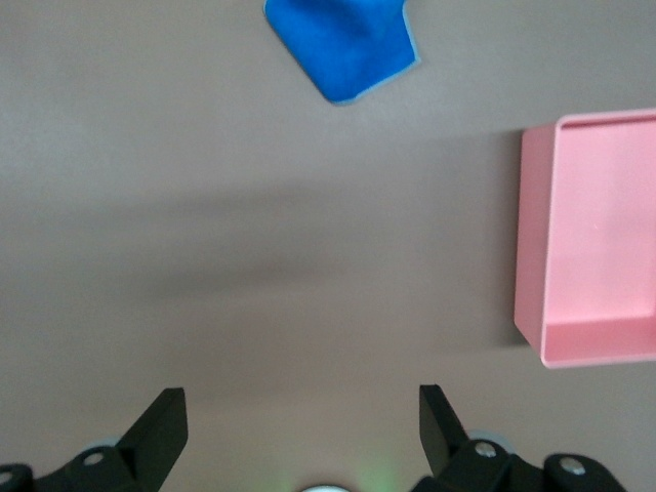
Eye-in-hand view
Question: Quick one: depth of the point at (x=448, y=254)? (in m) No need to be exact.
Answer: 0.59

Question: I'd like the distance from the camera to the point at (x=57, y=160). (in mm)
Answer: 549

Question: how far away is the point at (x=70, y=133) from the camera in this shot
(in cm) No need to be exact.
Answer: 54

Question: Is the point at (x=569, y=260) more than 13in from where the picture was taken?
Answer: Yes.

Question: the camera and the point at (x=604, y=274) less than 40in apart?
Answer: Yes.

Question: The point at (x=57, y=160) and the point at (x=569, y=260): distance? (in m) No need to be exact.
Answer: 0.76

